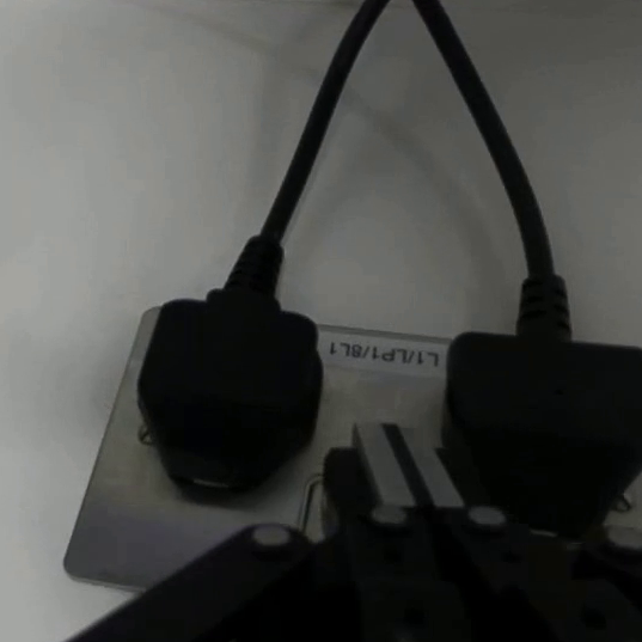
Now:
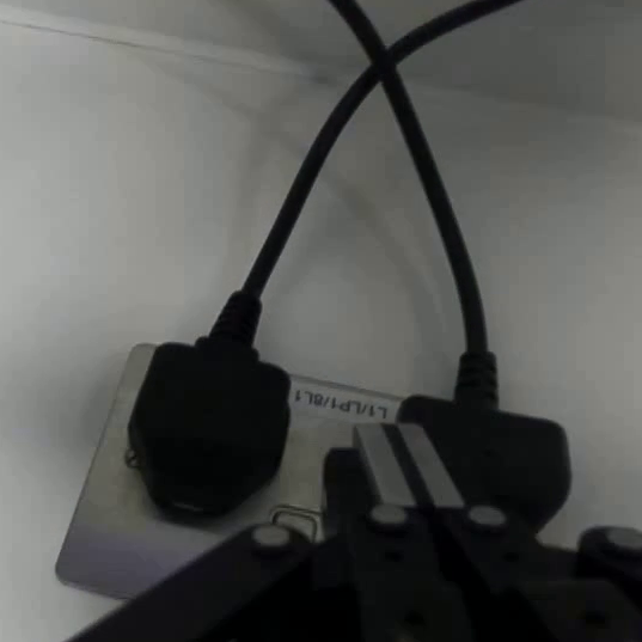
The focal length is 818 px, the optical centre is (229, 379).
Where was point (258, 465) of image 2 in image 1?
[284, 435]
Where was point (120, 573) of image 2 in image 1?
[136, 559]
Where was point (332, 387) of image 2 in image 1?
[372, 336]
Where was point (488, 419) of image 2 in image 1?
[559, 352]
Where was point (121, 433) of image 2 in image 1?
[133, 408]
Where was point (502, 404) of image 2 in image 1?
[576, 333]
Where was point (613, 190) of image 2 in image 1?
out of view
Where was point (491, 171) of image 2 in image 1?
[547, 75]
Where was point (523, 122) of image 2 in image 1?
[581, 17]
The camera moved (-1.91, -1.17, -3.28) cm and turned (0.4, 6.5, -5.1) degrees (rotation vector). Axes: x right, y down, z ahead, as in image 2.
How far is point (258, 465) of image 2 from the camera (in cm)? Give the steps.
In image 1: (284, 435)
Lens distortion: small
With the camera's turn undone = (284, 435) rotated by (-0.4, -6.5, 5.1) degrees = (186, 441)
Parallax in x = 186 - 258 = -72 px
Pixels from centre = 186 - 229 = -43 px
Depth = (focal length * move right - pixels from centre * move ahead) / parallax = (818 * (-1.91) - (-43) * (-3.28)) / (-72) = (-1562.38 - 141.04) / (-72) = -1703.42 / (-72) = 23.7 cm
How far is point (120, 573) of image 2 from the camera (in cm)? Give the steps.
In image 1: (136, 559)
Lens distortion: small
With the camera's turn undone = (136, 559) rotated by (-0.4, -6.5, 5.1) degrees = (24, 555)
Parallax in x = 24 - 120 = -96 px
Pixels from centre = 24 - 229 = -205 px
Depth = (focal length * move right - pixels from centre * move ahead) / parallax = (818 * (-1.91) - (-205) * (-3.28)) / (-96) = (-1562.38 - 672.4) / (-96) = -2234.78 / (-96) = 23.3 cm
